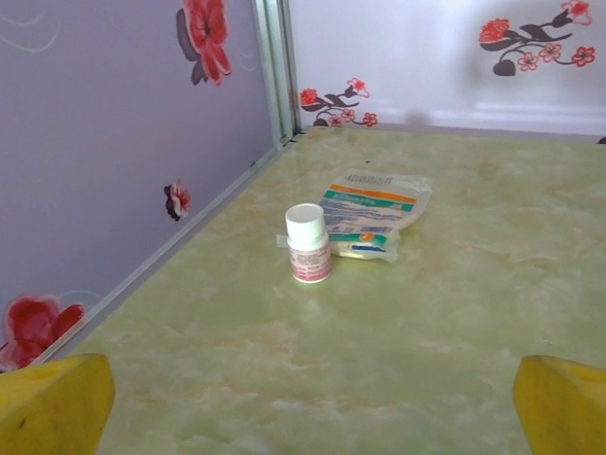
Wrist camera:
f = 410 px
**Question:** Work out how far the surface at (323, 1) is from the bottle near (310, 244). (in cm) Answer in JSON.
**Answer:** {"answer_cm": 36.6}

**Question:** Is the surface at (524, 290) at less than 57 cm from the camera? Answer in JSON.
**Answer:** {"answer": true}

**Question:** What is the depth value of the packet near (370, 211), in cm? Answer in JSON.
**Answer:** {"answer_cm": 34.1}

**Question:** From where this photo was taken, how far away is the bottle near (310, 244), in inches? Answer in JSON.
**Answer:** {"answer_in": 10.5}

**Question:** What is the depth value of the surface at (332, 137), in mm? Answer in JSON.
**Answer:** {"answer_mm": 502}

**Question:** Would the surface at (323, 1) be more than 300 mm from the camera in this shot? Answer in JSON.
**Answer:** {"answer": true}

